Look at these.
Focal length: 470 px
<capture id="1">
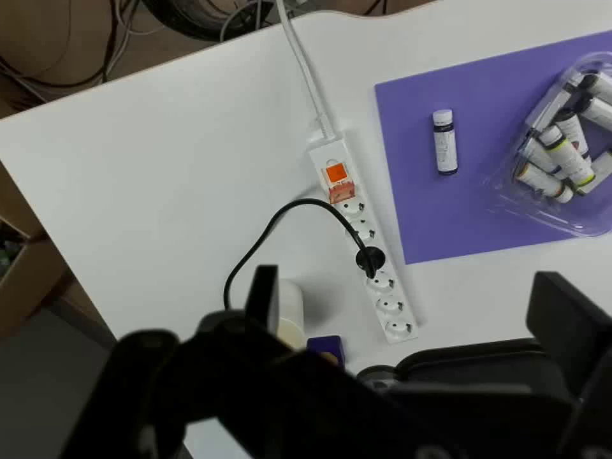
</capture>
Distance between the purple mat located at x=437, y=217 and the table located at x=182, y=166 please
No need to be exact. around 0.35 m
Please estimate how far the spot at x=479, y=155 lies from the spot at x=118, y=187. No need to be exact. around 0.48 m
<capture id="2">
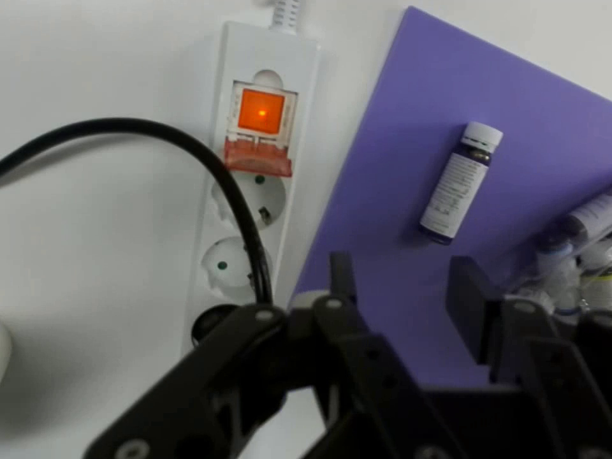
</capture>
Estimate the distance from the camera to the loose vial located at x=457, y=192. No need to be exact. around 0.29 m
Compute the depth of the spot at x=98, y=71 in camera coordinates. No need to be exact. around 0.25 m
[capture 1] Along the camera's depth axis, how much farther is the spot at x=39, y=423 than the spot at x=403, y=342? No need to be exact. around 0.68 m
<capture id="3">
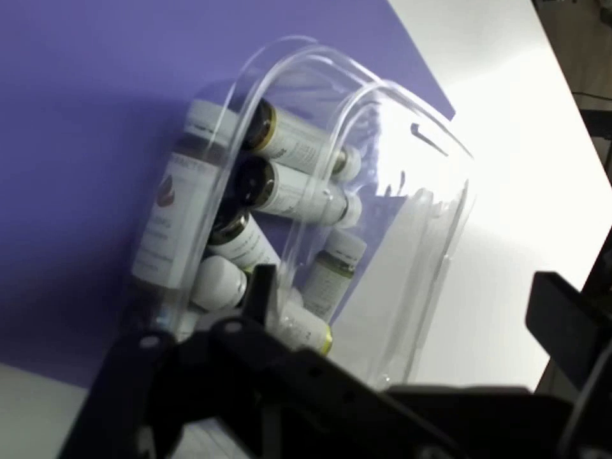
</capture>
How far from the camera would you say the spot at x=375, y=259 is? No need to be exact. around 0.32 m
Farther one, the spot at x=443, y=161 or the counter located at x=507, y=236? the counter located at x=507, y=236
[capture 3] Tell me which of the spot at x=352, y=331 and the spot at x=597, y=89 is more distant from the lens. the spot at x=597, y=89
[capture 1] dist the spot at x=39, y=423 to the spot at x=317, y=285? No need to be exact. around 1.20 m
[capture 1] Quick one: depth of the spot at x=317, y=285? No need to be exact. around 0.70 m
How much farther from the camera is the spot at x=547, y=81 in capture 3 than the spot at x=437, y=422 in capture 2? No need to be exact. 0.33 m
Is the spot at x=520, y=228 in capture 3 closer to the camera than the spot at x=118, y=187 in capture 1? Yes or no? yes
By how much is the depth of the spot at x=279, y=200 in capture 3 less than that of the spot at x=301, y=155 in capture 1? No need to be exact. 0.39 m
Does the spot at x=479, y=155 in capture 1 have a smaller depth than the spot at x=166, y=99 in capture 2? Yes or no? no
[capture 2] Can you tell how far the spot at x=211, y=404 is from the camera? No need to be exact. around 0.09 m
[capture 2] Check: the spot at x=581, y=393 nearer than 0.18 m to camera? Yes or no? yes
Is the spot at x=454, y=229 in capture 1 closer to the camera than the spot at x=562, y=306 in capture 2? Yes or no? no
